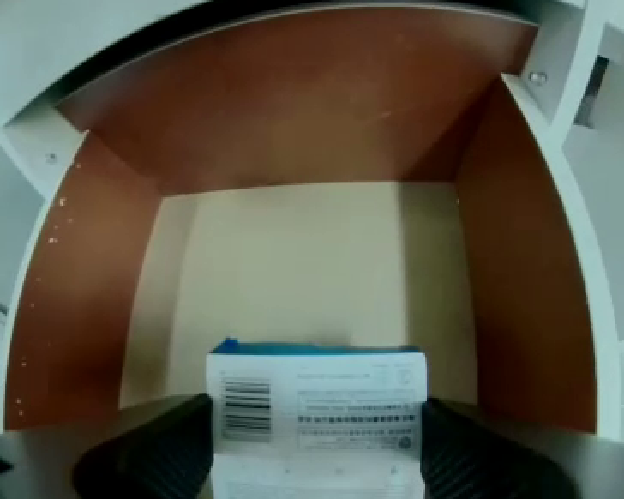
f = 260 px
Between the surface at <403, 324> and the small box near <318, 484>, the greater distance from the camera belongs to the surface at <403, 324>.
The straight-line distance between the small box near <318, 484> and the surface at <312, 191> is 0.19 meters.
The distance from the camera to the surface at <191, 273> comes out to 0.20 meters.
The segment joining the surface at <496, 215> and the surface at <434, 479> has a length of 0.14 meters.
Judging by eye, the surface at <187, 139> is 0.18 meters from the camera.
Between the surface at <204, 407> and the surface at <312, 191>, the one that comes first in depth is the surface at <204, 407>.
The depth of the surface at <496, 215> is 0.13 meters.
